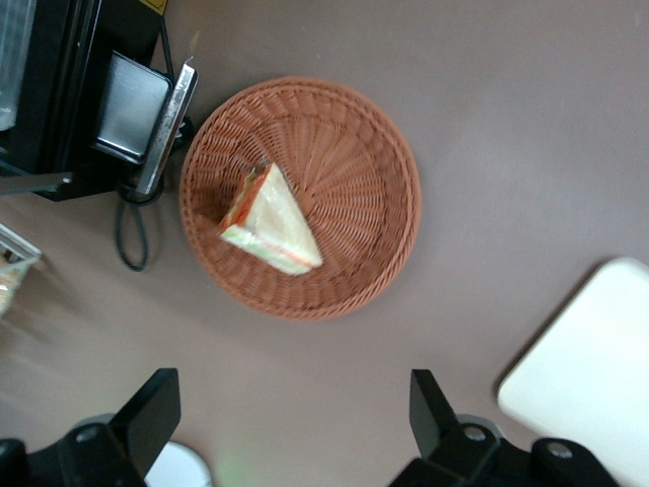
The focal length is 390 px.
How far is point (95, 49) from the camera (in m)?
0.39
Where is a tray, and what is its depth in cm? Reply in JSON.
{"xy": [598, 376], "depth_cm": 55.3}
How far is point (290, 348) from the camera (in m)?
0.58
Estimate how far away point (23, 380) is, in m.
0.63
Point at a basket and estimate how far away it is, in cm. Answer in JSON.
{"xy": [375, 203], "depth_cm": 50.3}
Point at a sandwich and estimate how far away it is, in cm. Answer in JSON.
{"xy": [269, 223], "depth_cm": 42.9}
